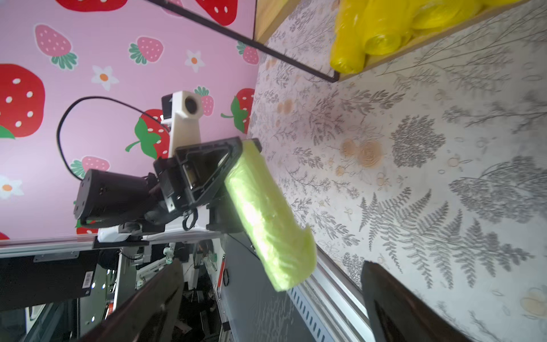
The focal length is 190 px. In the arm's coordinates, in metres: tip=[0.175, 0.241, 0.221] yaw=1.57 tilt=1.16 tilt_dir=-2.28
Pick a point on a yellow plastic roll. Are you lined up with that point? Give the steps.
Yellow plastic roll: at (283, 244)
Spot straight below the gripper: (451, 239)
Error right in the image ~ -0.060 m
Error up in the image ~ 0.000 m
Image right, in the arm's axes = (cos(yaw), sin(yaw)) = (cos(1.57), sin(1.57)) = (0.001, 1.000)
Image up, in the arm's axes = (-sin(yaw), cos(yaw)) = (-1.000, 0.001)
Move = error right * image right + error up * image up = -0.060 * (0.001, 1.000) + 0.000 * (-1.000, 0.001) = (0.000, -0.060) m
Goal = tip + move = (0.175, 0.241) + (0.000, -0.060) = (0.175, 0.181) m
Distance to move = sqrt(0.000**2 + (-0.060)**2) = 0.060 m
Lined up (within 0.02 m)? 0.060 >= 0.02, so no
